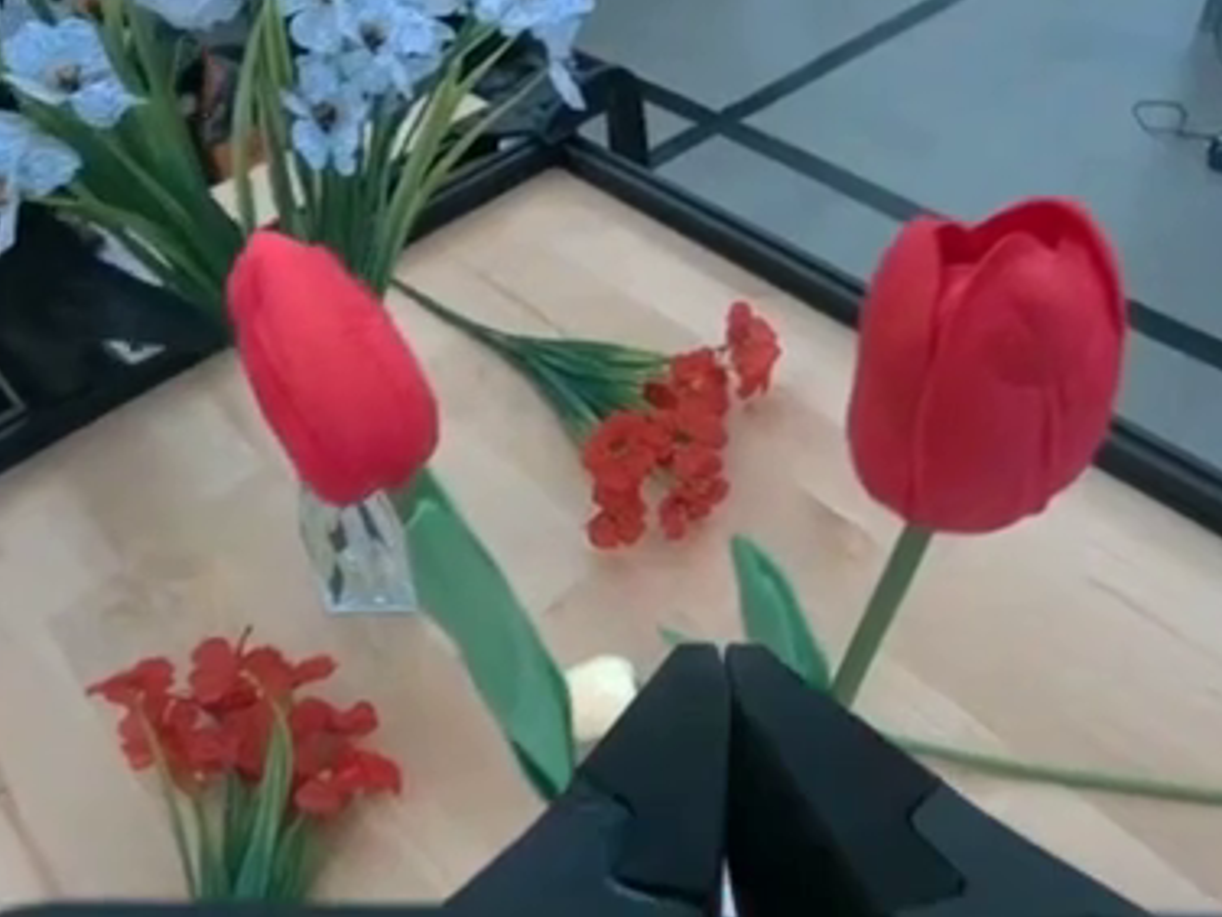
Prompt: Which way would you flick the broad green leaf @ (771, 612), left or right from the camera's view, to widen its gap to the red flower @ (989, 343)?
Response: Left.

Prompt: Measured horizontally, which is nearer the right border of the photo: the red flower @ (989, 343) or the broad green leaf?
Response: The red flower.

